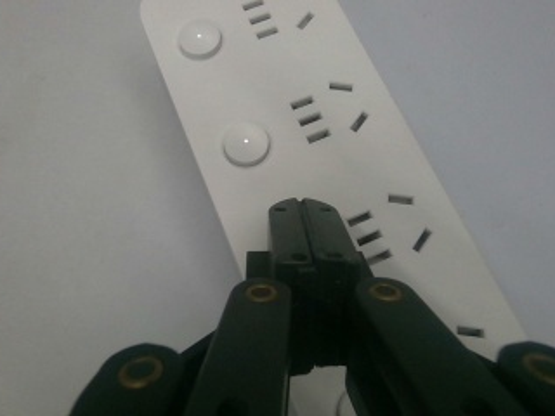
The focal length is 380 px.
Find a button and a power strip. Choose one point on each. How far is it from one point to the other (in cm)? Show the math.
Button: at (247, 143), depth ≈ 11.6 cm
Power strip: at (295, 125), depth ≈ 11.9 cm
Gap across the image ≈ 1.6 cm
Depth gap = 11.9 - 11.6 = 0.3 cm
Straight-line distance = √(gap across the image² + depth gap²) = √(1.6² + 0.3²) = 1.6 cm
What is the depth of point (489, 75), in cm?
16.2
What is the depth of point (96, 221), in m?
0.143
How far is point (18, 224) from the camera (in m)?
0.143
